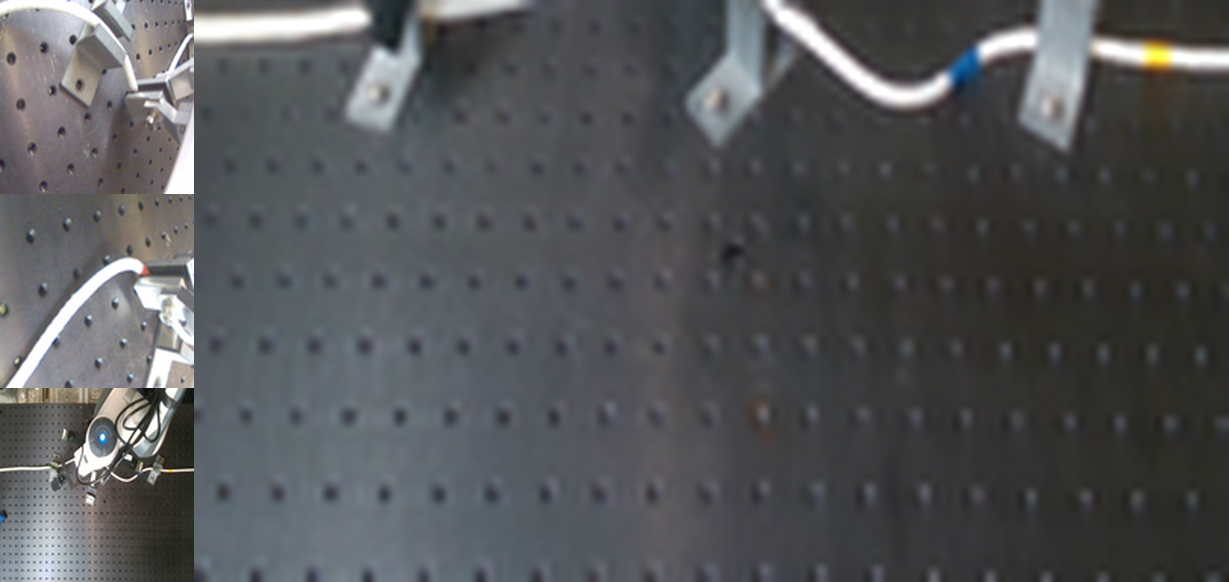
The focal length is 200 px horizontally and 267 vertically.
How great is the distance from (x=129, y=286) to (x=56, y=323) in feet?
0.216

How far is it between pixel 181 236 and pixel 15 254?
16.9 cm

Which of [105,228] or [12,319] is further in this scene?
[105,228]

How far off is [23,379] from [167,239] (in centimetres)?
15.4

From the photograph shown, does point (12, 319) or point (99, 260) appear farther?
point (99, 260)

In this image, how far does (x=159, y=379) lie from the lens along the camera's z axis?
0.166m

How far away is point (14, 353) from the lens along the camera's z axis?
10.1cm

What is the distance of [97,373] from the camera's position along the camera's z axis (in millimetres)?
132

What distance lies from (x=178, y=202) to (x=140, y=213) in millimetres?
67

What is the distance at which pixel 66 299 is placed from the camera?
0.120 m

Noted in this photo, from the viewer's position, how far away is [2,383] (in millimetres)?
97

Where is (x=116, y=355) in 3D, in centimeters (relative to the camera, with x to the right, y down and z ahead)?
(1.4, 3.6, 14.2)

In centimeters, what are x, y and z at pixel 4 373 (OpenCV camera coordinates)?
(-5.1, 3.5, 9.7)

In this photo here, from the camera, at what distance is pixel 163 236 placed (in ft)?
0.589

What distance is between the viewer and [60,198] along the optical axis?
0.386ft

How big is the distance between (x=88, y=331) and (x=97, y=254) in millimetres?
39

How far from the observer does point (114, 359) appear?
141 millimetres

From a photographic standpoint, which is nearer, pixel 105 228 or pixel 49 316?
pixel 49 316

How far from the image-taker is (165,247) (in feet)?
0.581

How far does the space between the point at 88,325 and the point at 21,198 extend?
0.241 ft

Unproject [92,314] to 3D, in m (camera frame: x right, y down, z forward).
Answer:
(-0.003, 0.012, 0.130)
